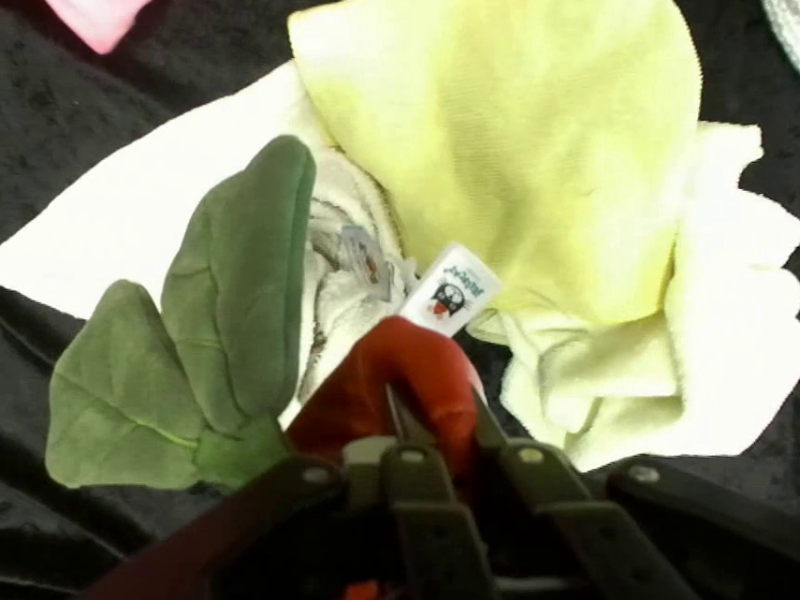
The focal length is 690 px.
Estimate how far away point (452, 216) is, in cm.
31.9
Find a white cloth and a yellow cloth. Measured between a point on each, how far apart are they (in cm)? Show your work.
White cloth: at (668, 385), depth ≈ 29.9 cm
Yellow cloth: at (506, 99), depth ≈ 27.8 cm
Offset across the image ≈ 14.0 cm
Depth offset = 29.9 - 27.8 = 2.1 cm
Total distance = √(offset across the image² + depth offset²) = √(14.0² + 2.1²) = 14.2 cm
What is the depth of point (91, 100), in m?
0.342
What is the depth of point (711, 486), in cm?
11.6
